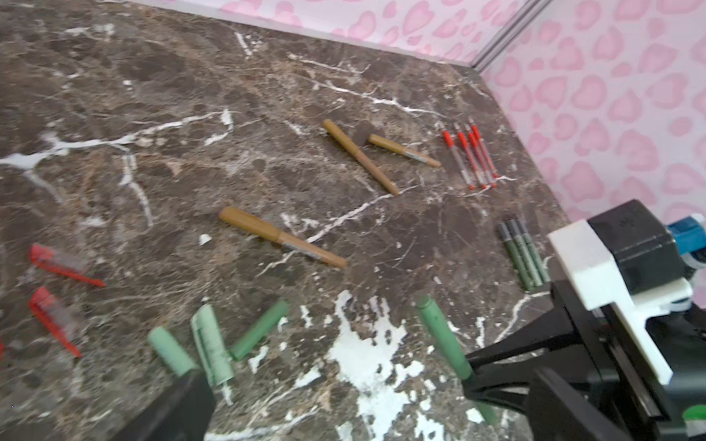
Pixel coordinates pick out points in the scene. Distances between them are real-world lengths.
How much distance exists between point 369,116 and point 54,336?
16.76 inches

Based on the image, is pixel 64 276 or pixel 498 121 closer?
pixel 64 276

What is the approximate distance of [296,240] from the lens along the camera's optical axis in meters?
0.36

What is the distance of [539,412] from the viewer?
0.09 meters

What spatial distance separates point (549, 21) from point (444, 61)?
260mm

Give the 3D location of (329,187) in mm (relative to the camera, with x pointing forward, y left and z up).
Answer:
(426, 29, 40)

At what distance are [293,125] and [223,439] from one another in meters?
0.31

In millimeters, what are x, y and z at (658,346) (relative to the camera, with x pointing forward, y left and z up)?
(203, -182, -69)

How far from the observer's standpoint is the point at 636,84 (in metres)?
0.65

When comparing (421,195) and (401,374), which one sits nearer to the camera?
(401,374)

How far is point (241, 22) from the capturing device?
1.537ft

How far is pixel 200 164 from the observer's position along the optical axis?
0.35 m

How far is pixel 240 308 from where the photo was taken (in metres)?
0.32

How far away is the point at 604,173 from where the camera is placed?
72.6cm

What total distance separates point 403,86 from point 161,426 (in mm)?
620

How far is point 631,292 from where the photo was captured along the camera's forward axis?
0.534 feet

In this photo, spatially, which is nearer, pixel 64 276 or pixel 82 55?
pixel 64 276

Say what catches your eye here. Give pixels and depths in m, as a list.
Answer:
- red caps [51,315]: 0.244 m
